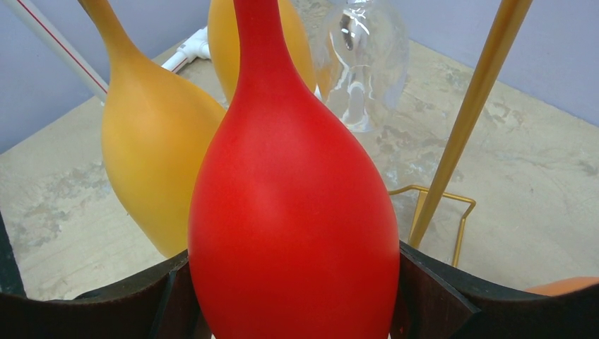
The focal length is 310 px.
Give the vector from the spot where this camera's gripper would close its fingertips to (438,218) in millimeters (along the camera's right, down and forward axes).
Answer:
(165, 29, 225)

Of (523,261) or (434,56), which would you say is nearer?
(523,261)

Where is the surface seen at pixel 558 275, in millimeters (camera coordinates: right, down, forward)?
(270, 109, 323)

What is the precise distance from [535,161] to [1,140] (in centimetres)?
87.8

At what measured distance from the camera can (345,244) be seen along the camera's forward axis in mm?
75

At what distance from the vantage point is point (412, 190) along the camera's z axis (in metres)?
0.398

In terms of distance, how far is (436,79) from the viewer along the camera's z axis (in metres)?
0.490

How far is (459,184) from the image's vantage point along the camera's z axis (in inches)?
15.42

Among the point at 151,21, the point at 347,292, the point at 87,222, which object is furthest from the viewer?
the point at 151,21

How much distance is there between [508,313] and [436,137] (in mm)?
421

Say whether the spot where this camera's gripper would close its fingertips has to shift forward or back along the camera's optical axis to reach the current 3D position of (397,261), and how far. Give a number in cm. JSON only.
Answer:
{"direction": "back", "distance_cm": 5.8}

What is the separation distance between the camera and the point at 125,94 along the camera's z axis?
0.439ft

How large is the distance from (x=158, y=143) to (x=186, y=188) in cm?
2.5

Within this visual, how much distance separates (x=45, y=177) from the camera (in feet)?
1.659

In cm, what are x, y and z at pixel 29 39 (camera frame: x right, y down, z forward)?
(-46.3, -22.4, 50.9)

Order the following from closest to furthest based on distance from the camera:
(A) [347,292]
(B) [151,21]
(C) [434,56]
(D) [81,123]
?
(A) [347,292] → (C) [434,56] → (D) [81,123] → (B) [151,21]

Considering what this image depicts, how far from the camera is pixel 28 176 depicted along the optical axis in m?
0.513

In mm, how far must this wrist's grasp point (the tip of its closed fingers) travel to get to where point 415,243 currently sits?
187

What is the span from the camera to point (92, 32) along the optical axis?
1.840 ft

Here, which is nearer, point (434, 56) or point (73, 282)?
point (73, 282)

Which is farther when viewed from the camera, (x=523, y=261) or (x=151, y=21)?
(x=151, y=21)

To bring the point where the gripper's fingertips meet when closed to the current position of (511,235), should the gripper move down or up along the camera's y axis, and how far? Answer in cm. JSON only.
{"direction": "down", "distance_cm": 4.5}

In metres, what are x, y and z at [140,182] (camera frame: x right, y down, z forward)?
(-0.078, 0.004, 0.143)

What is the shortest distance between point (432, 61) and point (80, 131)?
63.4cm

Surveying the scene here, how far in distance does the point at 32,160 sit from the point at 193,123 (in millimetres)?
569

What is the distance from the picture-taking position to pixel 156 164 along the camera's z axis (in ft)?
0.462

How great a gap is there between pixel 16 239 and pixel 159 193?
48.0 cm
